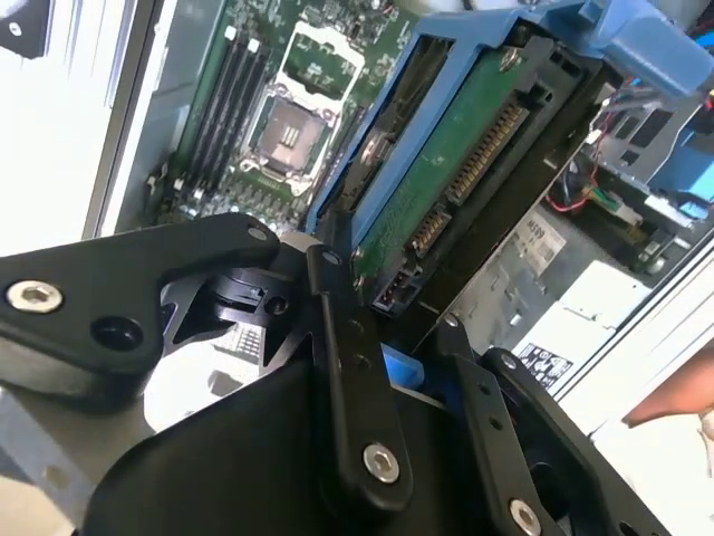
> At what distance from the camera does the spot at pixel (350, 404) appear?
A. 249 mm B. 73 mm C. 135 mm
B. 73 mm
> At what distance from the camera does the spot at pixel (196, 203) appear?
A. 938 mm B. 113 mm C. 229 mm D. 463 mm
D. 463 mm
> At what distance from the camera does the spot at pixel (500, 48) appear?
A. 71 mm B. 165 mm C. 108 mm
C. 108 mm
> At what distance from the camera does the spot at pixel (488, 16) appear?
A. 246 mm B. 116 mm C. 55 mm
B. 116 mm
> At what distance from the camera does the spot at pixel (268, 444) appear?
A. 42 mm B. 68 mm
B. 68 mm
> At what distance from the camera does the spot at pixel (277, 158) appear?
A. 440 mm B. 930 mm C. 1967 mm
A. 440 mm
